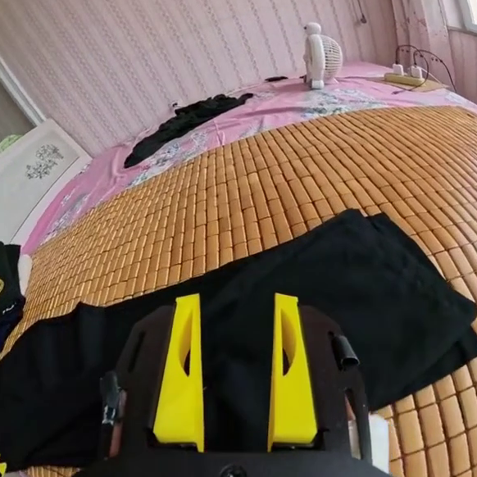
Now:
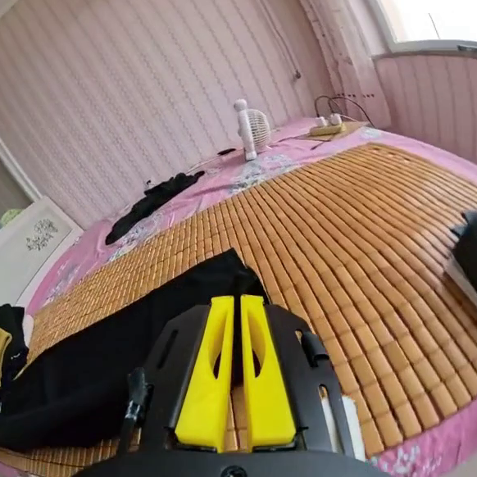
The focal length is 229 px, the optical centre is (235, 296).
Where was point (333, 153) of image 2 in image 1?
[421, 104]
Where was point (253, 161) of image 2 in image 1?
[322, 90]
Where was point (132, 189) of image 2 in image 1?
[153, 112]
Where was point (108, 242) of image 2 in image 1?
[128, 164]
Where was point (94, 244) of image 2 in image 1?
[109, 169]
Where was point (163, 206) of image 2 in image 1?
[203, 125]
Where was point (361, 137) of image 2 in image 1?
[446, 98]
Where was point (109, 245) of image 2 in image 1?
[130, 168]
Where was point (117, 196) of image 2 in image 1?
[135, 119]
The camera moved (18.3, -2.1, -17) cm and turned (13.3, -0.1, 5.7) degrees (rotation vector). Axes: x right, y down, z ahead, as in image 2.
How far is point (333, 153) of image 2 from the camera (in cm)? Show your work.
Same point in image 1: (421, 104)
Lens distortion: too large to triangulate
Depth by eye ≈ 73.5 cm
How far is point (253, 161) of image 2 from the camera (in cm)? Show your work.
Same point in image 1: (322, 90)
Lens distortion: too large to triangulate
Depth by eye ≈ 101.1 cm
